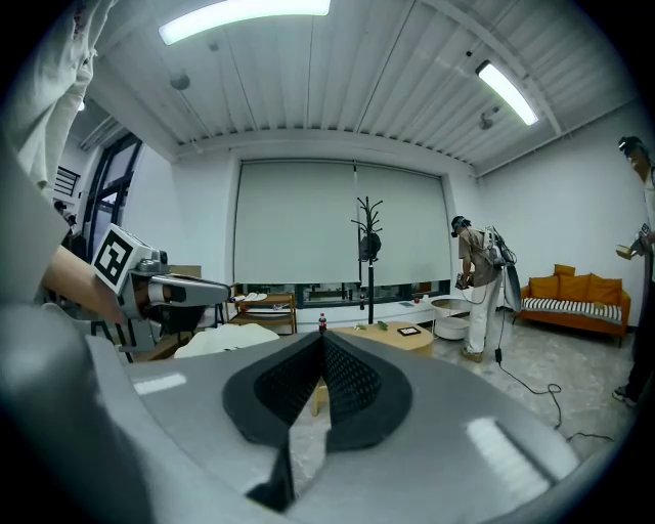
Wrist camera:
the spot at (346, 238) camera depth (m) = 2.08
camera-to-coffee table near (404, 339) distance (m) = 0.95
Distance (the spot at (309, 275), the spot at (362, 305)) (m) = 0.80
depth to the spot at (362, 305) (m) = 1.92
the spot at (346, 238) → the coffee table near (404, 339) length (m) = 1.42
